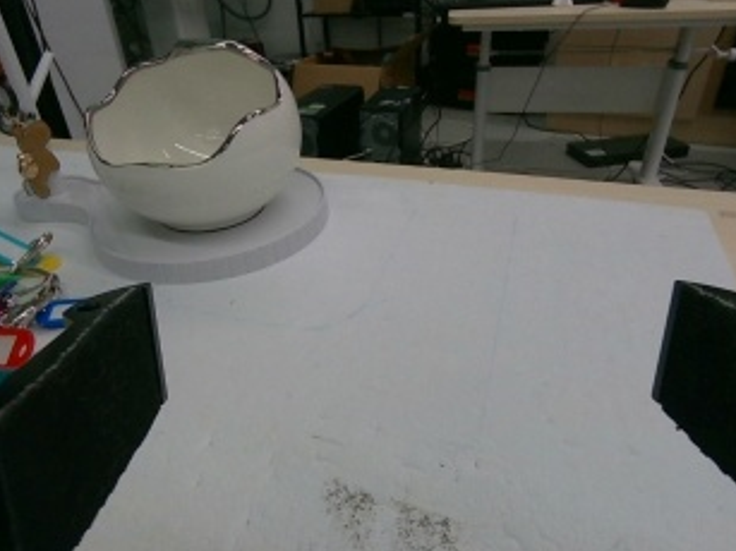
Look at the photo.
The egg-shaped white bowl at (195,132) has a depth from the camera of 15.0in.
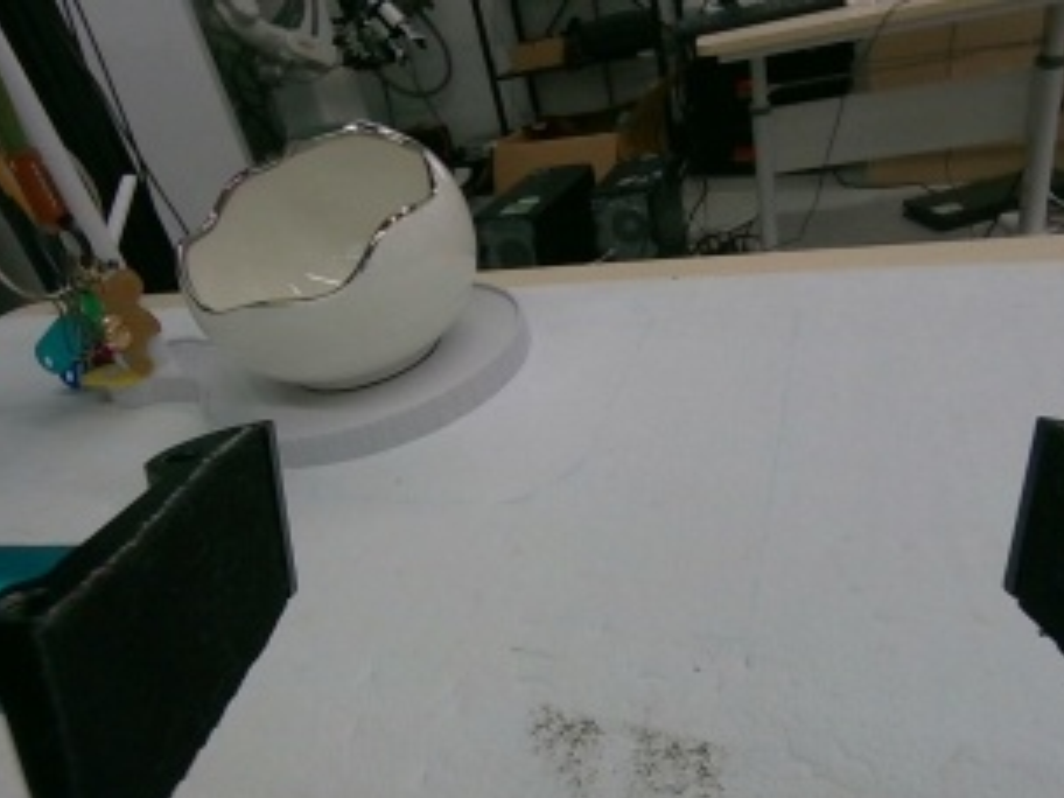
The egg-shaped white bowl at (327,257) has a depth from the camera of 15.7in.
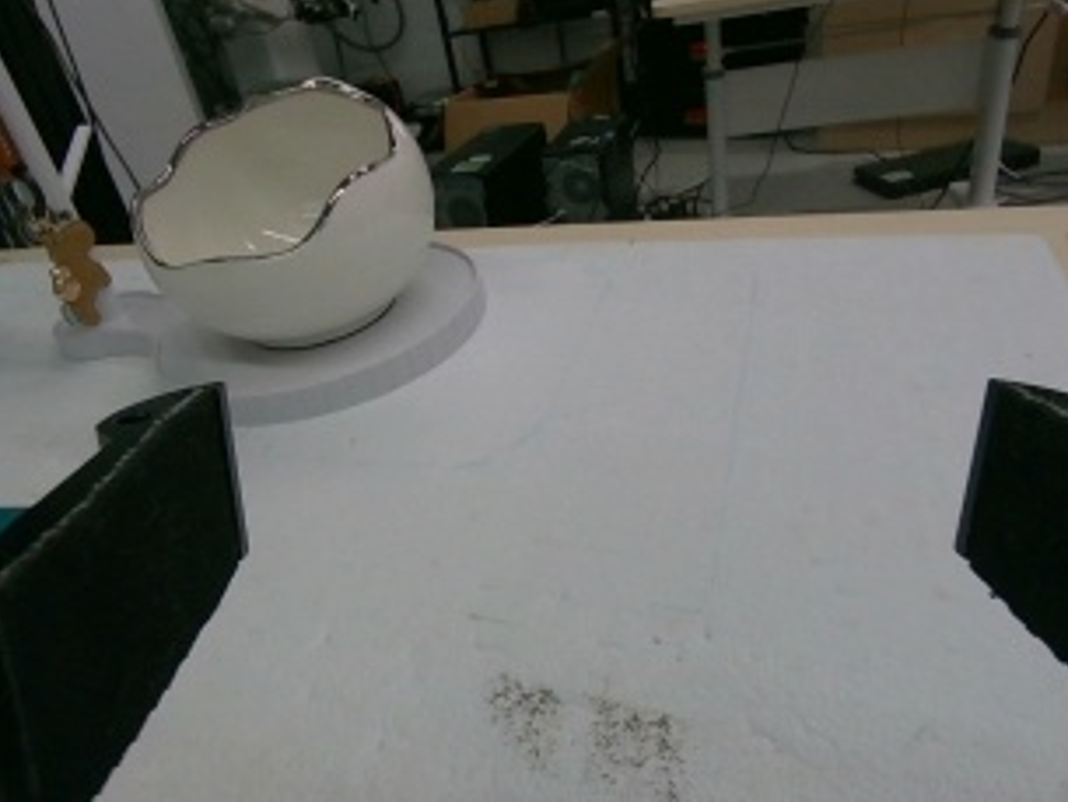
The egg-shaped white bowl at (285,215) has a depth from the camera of 15.6in.
